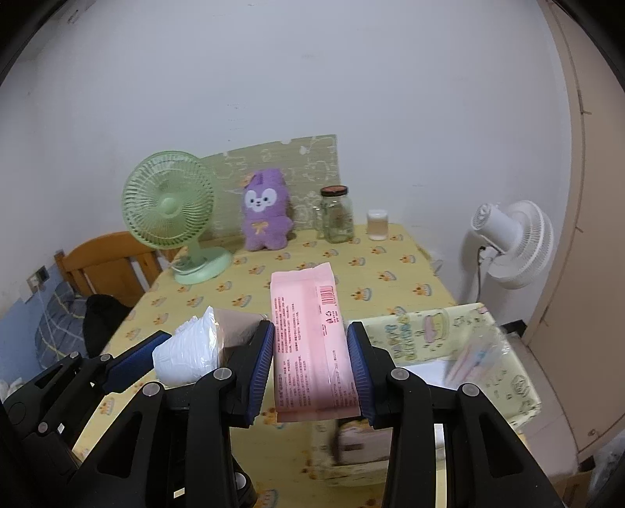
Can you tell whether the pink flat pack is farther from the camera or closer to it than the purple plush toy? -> closer
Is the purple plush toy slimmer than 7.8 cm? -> no
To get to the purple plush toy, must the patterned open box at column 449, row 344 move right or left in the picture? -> left
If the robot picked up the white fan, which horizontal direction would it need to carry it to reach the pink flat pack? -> left
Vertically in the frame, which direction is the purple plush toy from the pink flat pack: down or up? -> up
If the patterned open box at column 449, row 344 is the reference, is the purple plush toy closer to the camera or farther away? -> farther
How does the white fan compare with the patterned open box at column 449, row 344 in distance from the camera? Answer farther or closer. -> farther
